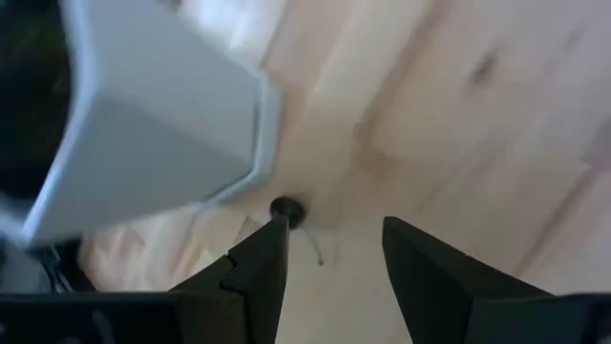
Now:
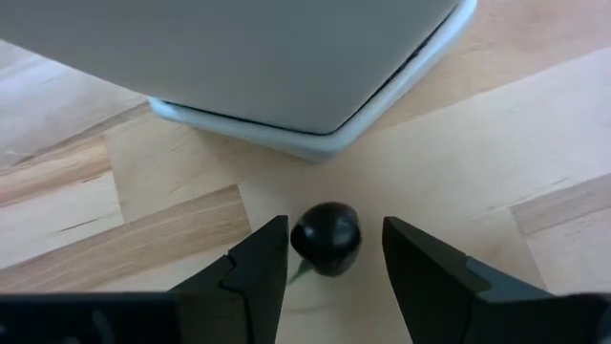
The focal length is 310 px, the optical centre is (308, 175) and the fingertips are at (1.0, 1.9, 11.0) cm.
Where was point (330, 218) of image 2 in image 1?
[282, 203]
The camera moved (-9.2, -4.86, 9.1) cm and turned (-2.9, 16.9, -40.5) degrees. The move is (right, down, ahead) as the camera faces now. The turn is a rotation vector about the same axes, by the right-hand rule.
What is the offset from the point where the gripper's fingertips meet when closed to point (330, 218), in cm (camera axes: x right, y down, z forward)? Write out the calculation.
In image 1: (282, 203)
Lens distortion: small
With the camera's turn undone = (282, 203) rotated by (2.9, -16.9, 40.5) degrees = (185, 132)
Shift in x = 185 − 330 = -145 px
Pixels from centre = 185 − 308 = -123 px
Depth = (focal length × move right − pixels from centre × move ahead) / shift = (310 × (-9.2) − (-123) × 9.1) / (-145) = (-2852 − (-1119.3)) / (-145) = -1732.7 / (-145) = 11.9 cm
Right of the camera = (x − centre x) × depth / focal length = (330 − 308) × 11.9 / 310 = 0.8 cm
Down from the camera = (y − centre y) × depth / focal length = (218 − 175) × 11.9 / 310 = 1.7 cm
Offset = (right, down, depth) − fingertips = (0.8, 1.7, 11.9) − (1.0, 1.9, 11.0) = (-0.2, -0.2, 0.9) cm
Between the fingers? maybe
